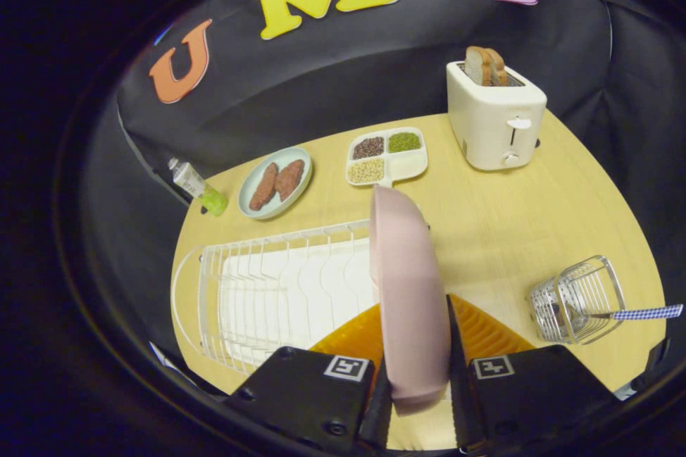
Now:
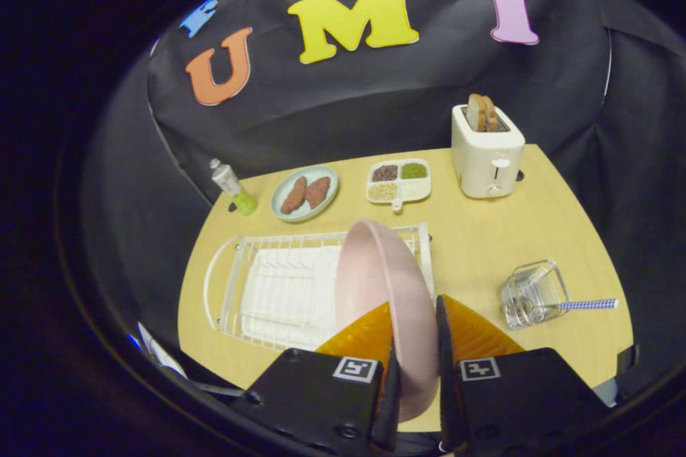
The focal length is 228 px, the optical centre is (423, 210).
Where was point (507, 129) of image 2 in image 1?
[520, 83]
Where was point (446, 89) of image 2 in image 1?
[435, 50]
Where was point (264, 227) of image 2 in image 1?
[234, 229]
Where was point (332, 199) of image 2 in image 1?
[305, 186]
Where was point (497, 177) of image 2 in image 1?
[514, 142]
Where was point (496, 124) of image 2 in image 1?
[506, 79]
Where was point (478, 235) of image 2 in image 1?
[495, 220]
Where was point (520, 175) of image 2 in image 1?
[537, 142]
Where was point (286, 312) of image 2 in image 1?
[265, 334]
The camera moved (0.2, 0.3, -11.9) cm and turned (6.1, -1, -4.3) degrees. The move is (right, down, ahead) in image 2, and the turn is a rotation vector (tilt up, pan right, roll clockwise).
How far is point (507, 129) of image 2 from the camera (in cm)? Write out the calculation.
In image 1: (520, 83)
Lens distortion: too large to triangulate
Depth by eye ~ 42.8 cm
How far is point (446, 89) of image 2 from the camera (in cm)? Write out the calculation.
In image 1: (435, 50)
Lens distortion: too large to triangulate
Depth by eye ~ 59.0 cm
